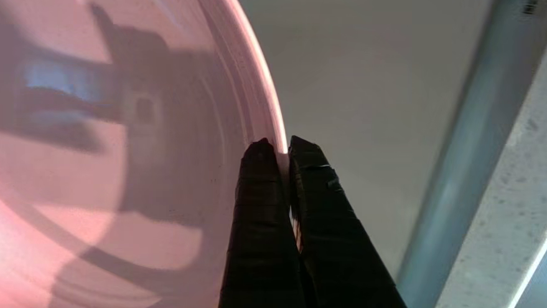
How far is the surface at x=6, y=268 from the surface at x=166, y=249?

~0.094 metres.

Quick sanity check: the surface at x=144, y=296 more than 0.084 metres out from the camera? Yes or no?

Yes.

Compare the depth of the surface at x=47, y=225 and the surface at x=106, y=39; which is closer to the camera?

The surface at x=106, y=39.

From where this photo was taken, how far away is the surface at x=76, y=65?

~0.187 metres.

How far back from the lens is the surface at x=6, y=268?

~0.208 metres.

Please give distance of the surface at x=152, y=149 from the surface at x=106, y=39.

~0.053 metres.

The surface at x=152, y=149 is how far from the camera?

~0.190 metres.

